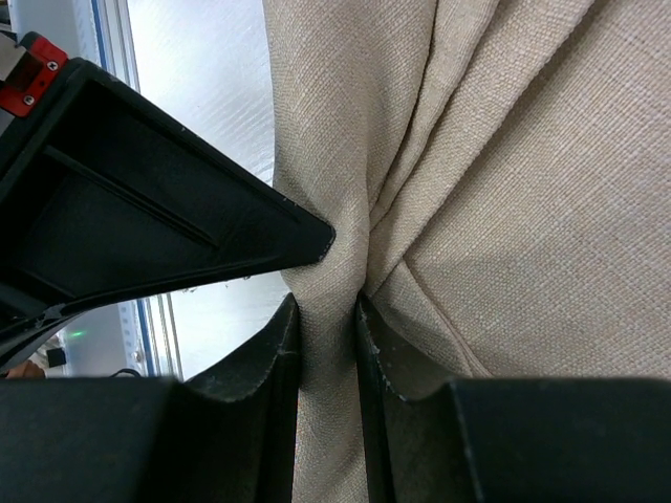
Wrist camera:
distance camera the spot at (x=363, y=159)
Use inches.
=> around 5.0 in
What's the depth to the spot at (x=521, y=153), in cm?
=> around 10.4 cm
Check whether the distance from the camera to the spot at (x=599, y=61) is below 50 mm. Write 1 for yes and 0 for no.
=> 0
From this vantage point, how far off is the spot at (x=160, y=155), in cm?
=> around 11.4 cm
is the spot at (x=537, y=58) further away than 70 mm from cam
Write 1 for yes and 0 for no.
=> 1
